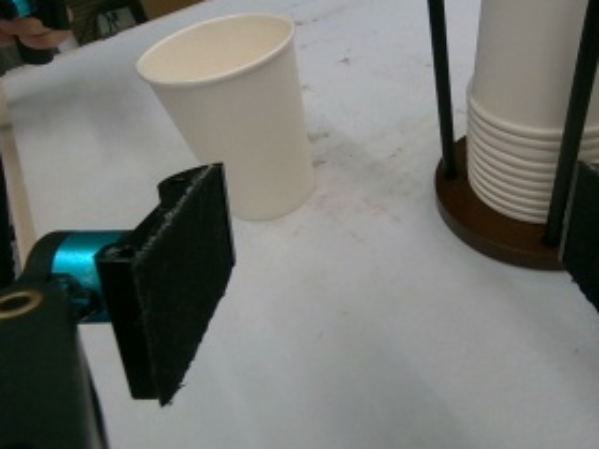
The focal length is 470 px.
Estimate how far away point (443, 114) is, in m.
0.217
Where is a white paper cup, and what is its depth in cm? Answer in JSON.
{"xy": [235, 114], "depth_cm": 20.8}
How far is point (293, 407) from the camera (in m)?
0.177
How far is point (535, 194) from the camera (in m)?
0.198
